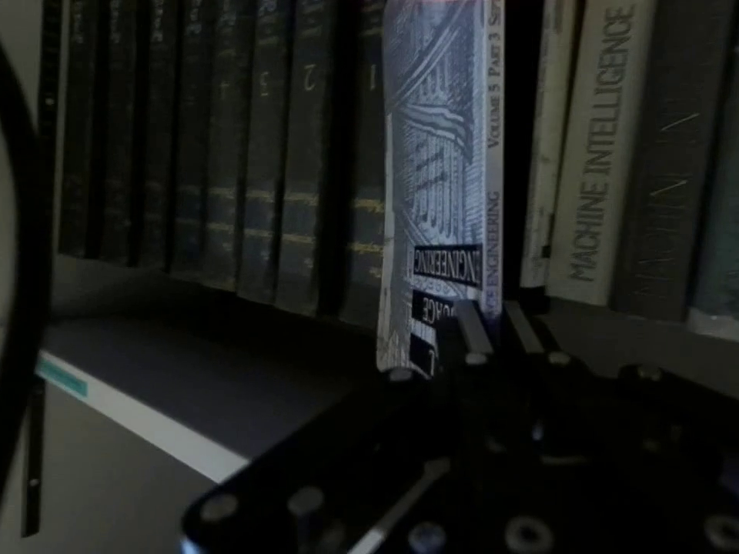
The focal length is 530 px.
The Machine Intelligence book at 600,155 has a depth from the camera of 0.310 m.
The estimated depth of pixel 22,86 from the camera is 0.506 m.
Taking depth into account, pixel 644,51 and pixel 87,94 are 0.476 m apart.
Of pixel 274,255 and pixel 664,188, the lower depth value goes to pixel 664,188.
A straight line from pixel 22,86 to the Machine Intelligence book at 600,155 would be 0.513 m long.
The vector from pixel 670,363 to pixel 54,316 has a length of 0.582 m.
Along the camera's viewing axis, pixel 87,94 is 0.508 m out.
